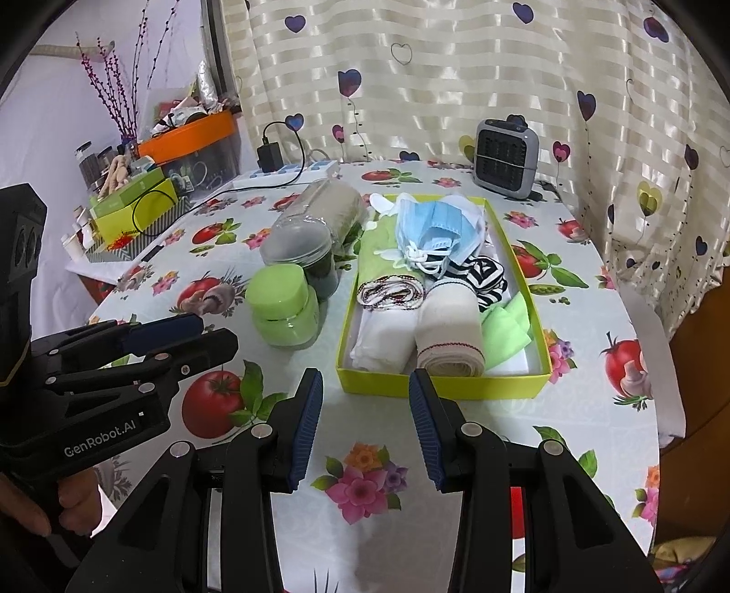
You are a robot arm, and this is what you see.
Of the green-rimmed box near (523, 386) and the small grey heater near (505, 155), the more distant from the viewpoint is the small grey heater.
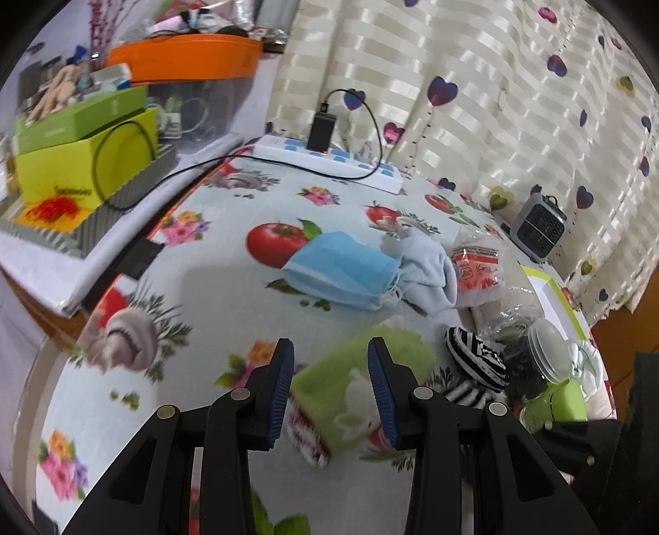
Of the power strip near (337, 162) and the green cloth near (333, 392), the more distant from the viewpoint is the power strip.
